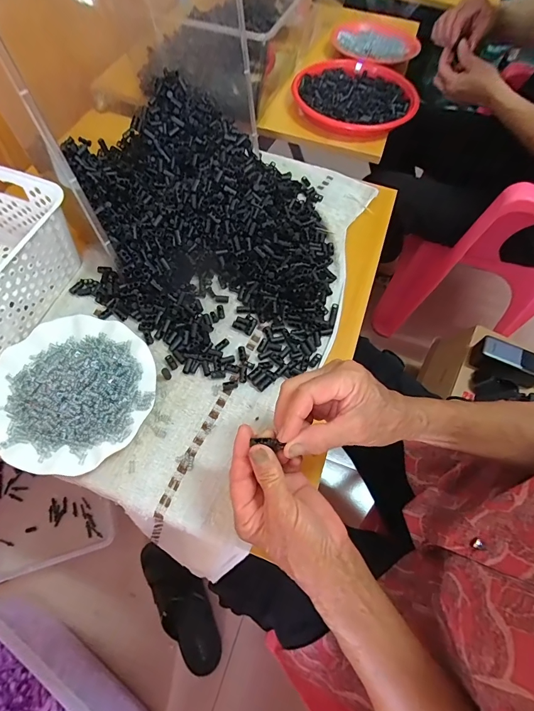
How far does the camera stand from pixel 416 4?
3.566 ft

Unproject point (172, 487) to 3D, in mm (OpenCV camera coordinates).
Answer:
(-102, 141, 375)

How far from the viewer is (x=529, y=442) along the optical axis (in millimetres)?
362

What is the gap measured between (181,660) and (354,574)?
0.619 meters

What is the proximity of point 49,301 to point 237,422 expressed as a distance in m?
0.290

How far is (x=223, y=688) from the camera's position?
686 mm

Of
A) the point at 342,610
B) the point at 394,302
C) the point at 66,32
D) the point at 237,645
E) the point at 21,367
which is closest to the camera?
the point at 342,610

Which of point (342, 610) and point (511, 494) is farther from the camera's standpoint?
point (511, 494)

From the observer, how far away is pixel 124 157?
1.696ft

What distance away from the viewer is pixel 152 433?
1.309 feet

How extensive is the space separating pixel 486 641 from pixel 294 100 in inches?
31.96

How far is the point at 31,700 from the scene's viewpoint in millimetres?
580

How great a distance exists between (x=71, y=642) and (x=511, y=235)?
114.9 cm

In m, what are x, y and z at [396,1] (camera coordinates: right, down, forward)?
(0.362, -1.011, 1.059)

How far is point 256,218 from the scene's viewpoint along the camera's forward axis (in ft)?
1.614

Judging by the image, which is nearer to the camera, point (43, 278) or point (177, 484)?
point (177, 484)

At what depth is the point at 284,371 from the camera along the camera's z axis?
44.6cm

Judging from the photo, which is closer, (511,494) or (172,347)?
(511,494)

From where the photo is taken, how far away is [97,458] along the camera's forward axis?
36.2 centimetres

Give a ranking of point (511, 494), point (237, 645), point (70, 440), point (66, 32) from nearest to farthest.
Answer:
1. point (511, 494)
2. point (70, 440)
3. point (66, 32)
4. point (237, 645)

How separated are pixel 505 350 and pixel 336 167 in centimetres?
50.3

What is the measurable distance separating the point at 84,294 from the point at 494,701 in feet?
1.786

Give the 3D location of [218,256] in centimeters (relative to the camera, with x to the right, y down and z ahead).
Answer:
(-6.8, -13.6, 49.2)
